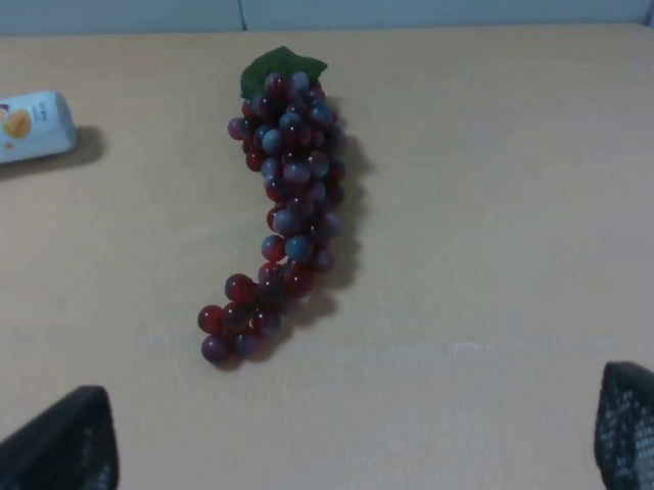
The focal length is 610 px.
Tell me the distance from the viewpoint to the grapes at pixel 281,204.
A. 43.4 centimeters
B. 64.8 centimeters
A
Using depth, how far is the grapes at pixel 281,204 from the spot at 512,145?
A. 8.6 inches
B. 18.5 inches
A
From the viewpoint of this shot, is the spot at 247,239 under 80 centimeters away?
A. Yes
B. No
A
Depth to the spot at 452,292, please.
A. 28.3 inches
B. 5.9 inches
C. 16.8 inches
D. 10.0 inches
C
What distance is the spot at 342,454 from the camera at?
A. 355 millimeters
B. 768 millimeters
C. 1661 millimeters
A
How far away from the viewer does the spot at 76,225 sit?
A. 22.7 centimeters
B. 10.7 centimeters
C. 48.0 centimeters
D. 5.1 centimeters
C
